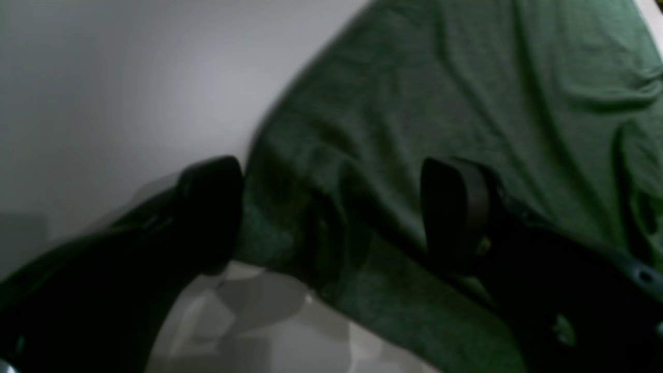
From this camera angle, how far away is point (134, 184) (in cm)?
9.8

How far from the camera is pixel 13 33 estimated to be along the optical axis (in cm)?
9.0

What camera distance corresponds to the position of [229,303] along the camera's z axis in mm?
105

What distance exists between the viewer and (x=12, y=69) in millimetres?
89

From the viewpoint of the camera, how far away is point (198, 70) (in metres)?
0.109

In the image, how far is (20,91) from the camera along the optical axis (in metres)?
0.089

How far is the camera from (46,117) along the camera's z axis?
9.2 centimetres
